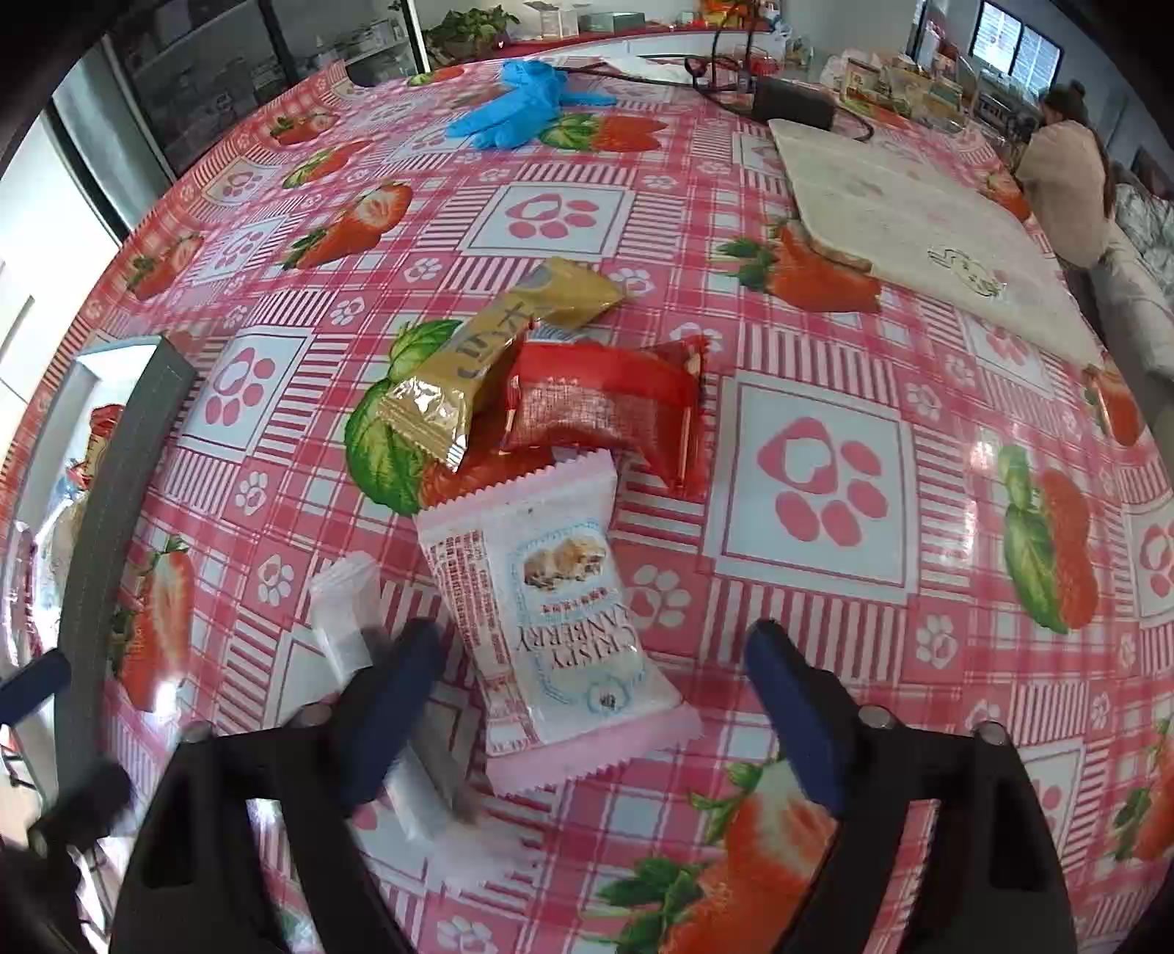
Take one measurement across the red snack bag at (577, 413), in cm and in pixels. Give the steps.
Actual size ≈ 5.4 cm
Edges: (508, 412), (700, 416)
Size in the image = √((700 - 508)² + (416 - 412)²) = 192 px
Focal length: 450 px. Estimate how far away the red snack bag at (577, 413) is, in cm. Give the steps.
Distance = focal length × actual size / size in the image = 450 × 5.4 / 192 = 12.7 cm
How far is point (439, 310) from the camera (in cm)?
16.9
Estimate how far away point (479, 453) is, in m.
0.142
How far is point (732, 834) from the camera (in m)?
0.097
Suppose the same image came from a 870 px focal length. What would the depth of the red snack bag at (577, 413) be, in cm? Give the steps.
Distance = focal length × actual size / size in the image = 870 × 5.4 / 192 = 24.5 cm
